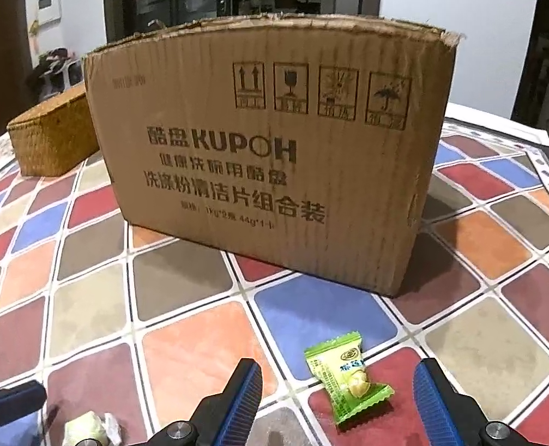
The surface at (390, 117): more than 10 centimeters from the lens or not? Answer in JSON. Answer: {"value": true}
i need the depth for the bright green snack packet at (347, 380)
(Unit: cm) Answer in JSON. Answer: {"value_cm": 14}
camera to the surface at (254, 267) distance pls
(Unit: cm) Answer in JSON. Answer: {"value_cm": 23}
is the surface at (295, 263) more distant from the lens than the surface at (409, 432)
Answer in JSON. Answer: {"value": true}
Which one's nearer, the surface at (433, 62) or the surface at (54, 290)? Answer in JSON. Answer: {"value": "surface at (433, 62)"}
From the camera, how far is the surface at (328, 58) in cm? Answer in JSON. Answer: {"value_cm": 13}
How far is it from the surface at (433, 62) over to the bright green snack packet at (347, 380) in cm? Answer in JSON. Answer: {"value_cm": 14}
